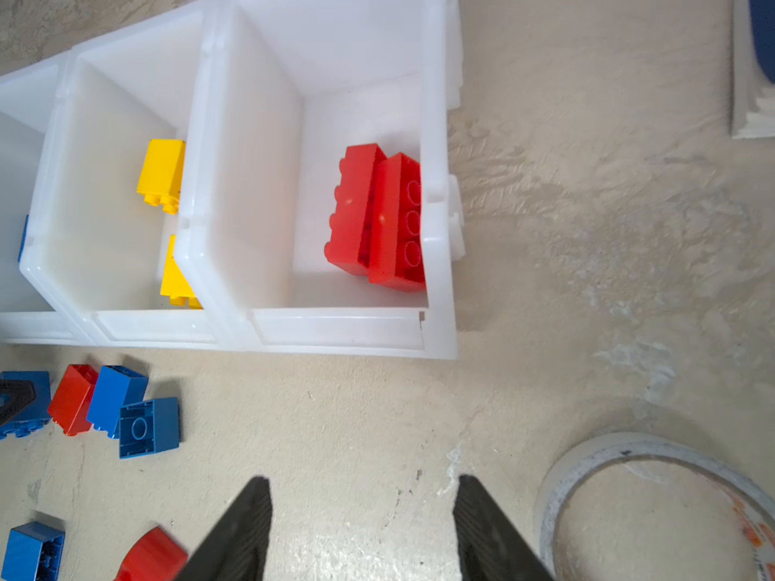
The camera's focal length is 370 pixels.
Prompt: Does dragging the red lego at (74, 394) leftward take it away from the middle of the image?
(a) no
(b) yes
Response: (b) yes

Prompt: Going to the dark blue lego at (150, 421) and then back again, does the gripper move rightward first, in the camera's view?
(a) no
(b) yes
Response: (a) no

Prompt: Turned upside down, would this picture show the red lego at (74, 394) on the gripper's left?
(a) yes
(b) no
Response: (b) no

